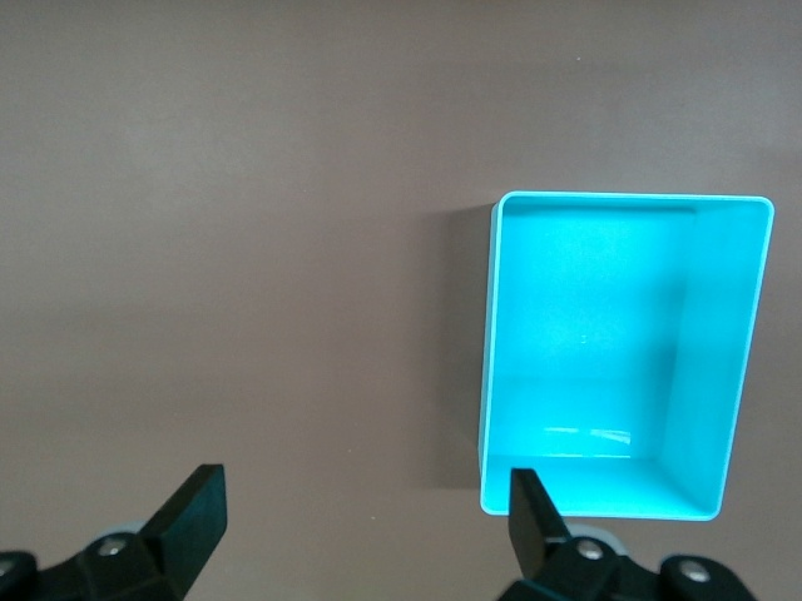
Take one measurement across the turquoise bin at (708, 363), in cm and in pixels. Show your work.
True span ≈ 24.6 cm
Edges: (484, 350), (747, 361)
Apparent span = √((747 - 484)² + (361 - 350)²) = 263 px
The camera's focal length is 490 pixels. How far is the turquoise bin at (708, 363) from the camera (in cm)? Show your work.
Depth = focal length × true span / apparent span = 490 × 24.6 / 263 = 45.8 cm
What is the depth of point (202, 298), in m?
0.55
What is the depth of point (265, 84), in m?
0.51
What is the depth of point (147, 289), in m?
0.55
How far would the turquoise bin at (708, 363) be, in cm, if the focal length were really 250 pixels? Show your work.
Depth = focal length × true span / apparent span = 250 × 24.6 / 263 = 23.4 cm
